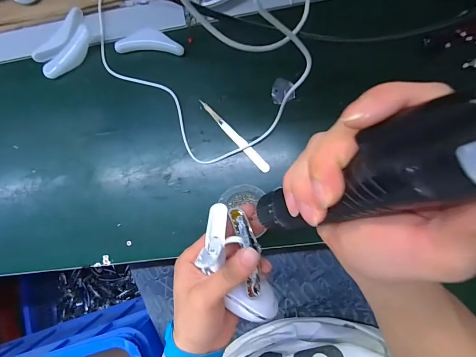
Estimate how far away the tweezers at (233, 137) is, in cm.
41.5
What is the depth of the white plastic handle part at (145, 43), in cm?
41.4
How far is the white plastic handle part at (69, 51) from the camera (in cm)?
43.1
